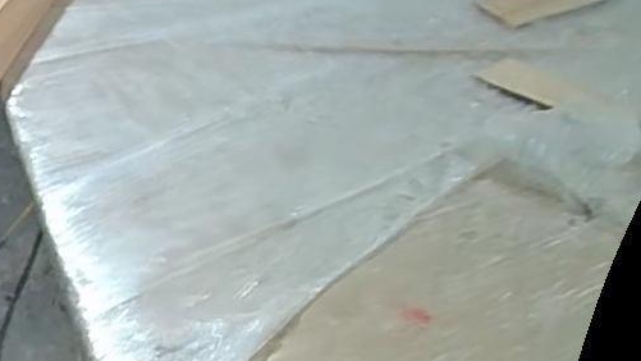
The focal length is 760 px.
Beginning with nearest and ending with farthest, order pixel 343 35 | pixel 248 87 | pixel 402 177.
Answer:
pixel 402 177
pixel 248 87
pixel 343 35

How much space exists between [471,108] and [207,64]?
0.117 m

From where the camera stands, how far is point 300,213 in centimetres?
26.5

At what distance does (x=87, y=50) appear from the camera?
349 millimetres

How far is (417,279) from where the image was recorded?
243 mm

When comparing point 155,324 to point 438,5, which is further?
point 438,5

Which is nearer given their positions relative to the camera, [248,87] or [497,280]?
[497,280]

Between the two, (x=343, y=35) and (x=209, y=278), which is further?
(x=343, y=35)

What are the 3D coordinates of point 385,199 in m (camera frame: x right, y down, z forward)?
(0.023, 0.007, 0.272)

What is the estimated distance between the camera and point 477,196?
0.915 ft

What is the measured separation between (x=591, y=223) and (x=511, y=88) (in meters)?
0.088

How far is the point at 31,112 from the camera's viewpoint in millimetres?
309

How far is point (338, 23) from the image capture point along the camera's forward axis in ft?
1.219

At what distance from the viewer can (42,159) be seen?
28.7 cm

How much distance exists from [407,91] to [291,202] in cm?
9.1

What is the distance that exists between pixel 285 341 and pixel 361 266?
0.038 meters

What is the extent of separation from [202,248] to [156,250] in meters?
0.015

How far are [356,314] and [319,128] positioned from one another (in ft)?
0.325

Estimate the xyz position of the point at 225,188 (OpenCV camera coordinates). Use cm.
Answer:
(-3.4, 0.3, 27.1)

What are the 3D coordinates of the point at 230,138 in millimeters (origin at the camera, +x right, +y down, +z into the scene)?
(-35, -16, 296)

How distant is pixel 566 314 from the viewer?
23.7 centimetres

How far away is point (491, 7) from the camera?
1.302 ft

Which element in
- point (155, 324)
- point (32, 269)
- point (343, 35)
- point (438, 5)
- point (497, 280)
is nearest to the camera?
point (155, 324)
